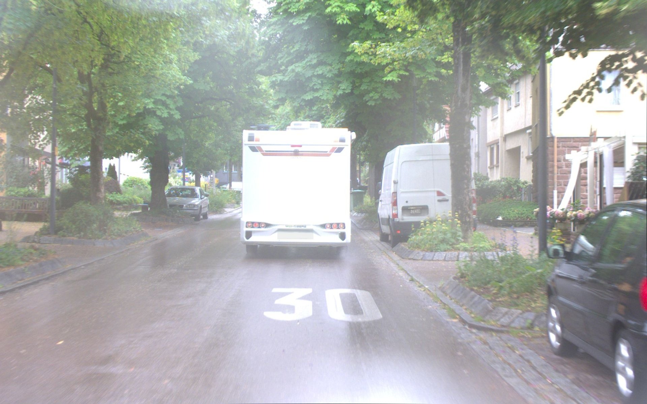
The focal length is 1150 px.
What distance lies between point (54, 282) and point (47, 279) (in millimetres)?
343

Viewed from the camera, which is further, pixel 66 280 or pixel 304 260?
pixel 304 260

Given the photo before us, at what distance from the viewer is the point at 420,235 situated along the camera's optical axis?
25625 millimetres

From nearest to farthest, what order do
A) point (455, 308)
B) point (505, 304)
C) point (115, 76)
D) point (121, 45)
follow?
point (505, 304) → point (455, 308) → point (121, 45) → point (115, 76)

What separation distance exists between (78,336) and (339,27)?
3027cm

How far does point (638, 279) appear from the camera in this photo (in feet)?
24.8

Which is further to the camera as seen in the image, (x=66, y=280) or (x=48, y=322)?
(x=66, y=280)

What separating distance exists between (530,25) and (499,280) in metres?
5.15

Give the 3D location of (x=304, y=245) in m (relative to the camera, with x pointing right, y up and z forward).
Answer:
(-0.34, -0.94, 23.02)

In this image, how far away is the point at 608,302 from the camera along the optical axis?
7588mm

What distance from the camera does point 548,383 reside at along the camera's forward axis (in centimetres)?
904

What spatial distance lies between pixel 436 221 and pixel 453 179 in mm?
1048

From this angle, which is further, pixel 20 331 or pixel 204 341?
pixel 20 331

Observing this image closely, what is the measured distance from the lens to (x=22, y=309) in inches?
550

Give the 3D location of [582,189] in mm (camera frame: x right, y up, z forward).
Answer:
(7024, 240, 31050)

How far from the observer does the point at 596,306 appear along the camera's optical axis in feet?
24.8

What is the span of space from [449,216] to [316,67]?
1389cm

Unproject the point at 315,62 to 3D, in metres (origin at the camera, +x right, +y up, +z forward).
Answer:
(-0.17, 4.23, 36.20)

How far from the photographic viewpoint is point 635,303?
747cm

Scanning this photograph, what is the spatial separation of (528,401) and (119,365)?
140 inches

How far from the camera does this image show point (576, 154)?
31.1 meters

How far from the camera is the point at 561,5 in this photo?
10.3 meters

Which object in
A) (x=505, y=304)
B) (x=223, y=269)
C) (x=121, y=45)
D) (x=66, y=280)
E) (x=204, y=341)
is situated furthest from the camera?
(x=121, y=45)
